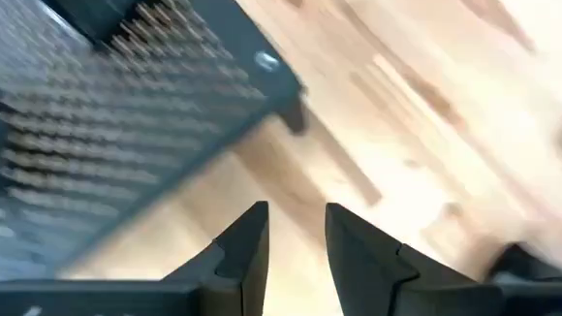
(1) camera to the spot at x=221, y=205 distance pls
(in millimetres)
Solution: Close to 317 millimetres.
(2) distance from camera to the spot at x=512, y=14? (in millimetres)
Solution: The depth is 314 millimetres.
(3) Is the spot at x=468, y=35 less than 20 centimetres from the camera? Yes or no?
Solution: no
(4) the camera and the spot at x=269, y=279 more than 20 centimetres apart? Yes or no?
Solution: yes
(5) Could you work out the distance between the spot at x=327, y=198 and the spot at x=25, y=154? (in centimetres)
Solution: Just about 24.2 centimetres.
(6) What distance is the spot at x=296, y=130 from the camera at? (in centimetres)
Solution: 32.0 centimetres, roughly.
